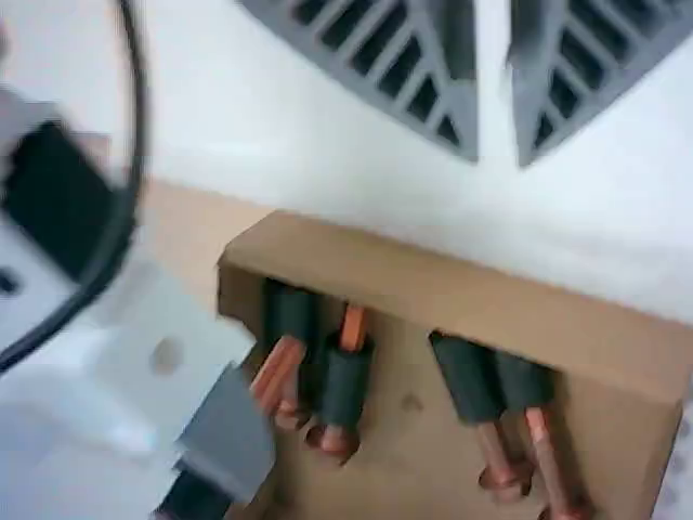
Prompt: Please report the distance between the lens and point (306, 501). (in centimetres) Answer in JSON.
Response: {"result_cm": 30}

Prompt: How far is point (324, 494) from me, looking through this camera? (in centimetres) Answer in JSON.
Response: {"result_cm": 30}

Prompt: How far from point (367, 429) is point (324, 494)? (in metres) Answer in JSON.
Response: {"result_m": 0.05}

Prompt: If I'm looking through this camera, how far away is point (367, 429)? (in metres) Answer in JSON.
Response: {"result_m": 0.29}

